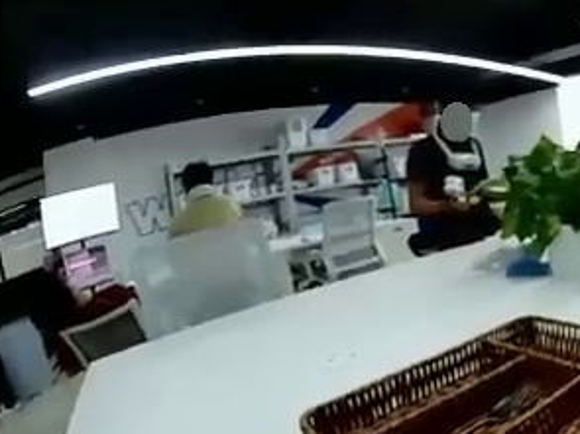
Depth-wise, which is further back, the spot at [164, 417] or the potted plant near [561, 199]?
potted plant near [561, 199]
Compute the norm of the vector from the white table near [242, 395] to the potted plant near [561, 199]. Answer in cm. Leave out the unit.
71.3
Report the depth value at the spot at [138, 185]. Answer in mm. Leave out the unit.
4344
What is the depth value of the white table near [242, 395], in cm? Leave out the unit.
55.2
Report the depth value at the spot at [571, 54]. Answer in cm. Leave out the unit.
386.1
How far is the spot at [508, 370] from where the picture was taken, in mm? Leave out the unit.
373
